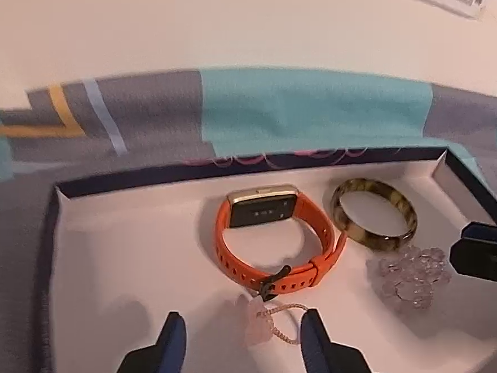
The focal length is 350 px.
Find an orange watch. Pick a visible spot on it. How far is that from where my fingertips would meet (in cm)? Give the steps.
Where the fingertips would meet: at (241, 322), depth ≈ 13.1 cm
Orange watch: at (262, 205), depth ≈ 19.6 cm
Forward = object depth - fingertip depth = 19.6 - 13.1 = 6.5 cm
Right of the fingertips ≈ 1.2 cm
Down from the fingertips ≈ -5.0 cm
Distance = sqrt(forward^2 + right^2 + down^2) = sqrt(6.5^2 + 1.2^2 + (-5.0)^2) = 8.3 cm
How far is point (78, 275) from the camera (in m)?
0.170
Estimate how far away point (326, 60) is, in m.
0.287
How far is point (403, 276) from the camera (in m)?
0.168
